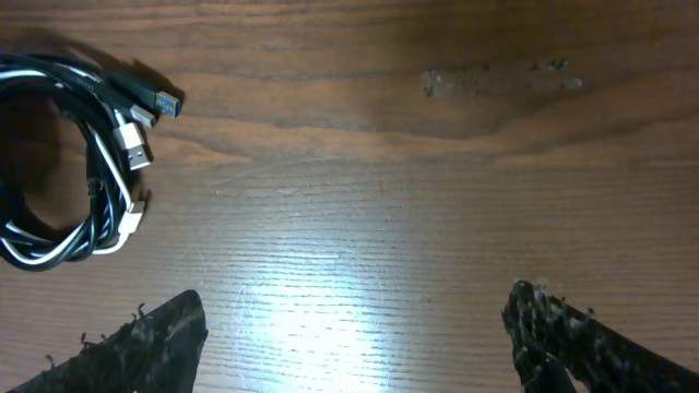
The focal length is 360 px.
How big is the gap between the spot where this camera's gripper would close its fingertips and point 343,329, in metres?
0.133

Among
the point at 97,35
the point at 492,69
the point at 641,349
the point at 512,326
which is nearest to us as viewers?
the point at 641,349

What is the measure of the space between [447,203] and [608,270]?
96mm

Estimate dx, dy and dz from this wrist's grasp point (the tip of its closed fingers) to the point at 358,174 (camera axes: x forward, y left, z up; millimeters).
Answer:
(108, -7, 47)

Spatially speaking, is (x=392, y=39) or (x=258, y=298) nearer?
(x=392, y=39)

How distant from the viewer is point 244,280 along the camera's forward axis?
8.73 inches

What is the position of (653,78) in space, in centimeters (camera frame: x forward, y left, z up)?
(17.8, -15.6, 5.9)

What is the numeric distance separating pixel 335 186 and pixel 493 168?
88mm

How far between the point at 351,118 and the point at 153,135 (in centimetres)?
12.2

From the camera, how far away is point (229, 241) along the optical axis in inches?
8.62

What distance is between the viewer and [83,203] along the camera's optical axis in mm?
227

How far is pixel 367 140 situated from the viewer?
0.200 metres

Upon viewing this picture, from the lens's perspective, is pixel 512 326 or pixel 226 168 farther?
pixel 226 168

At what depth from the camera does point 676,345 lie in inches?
7.72

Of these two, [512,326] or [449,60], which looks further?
[449,60]

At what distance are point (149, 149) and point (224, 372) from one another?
0.501ft

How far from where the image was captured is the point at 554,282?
0.199 meters

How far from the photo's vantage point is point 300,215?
0.211 m

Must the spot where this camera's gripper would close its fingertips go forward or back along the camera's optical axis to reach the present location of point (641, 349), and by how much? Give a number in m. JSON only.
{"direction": "back", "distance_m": 0.032}

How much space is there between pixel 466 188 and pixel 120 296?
0.232 metres

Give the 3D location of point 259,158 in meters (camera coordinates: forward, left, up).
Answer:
(0.209, 0.051, 0.021)

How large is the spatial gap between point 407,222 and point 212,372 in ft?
0.539

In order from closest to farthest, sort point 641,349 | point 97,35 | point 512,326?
1. point 641,349
2. point 512,326
3. point 97,35

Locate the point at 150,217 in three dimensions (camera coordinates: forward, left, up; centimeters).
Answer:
(22.3, 12.4, -1.4)

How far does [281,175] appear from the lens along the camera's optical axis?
0.685 ft

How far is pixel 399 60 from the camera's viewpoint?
0.628 ft

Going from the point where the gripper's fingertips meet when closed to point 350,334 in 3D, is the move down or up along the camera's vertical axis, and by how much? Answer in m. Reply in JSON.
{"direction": "down", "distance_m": 0.051}
